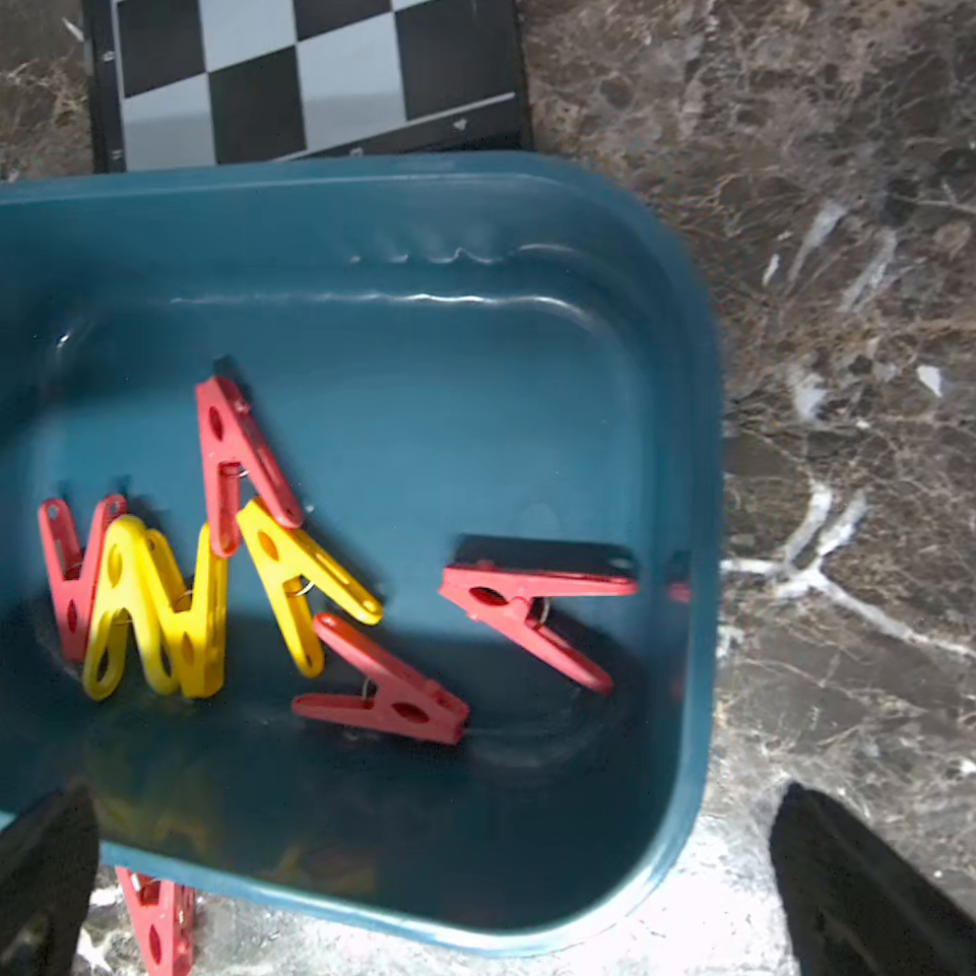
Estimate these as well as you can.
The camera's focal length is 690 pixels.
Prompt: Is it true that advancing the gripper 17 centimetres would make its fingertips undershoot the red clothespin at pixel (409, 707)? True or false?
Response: false

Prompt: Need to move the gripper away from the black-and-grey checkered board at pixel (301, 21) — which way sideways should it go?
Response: right

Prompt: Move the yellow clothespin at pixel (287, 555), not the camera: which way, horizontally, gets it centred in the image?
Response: right

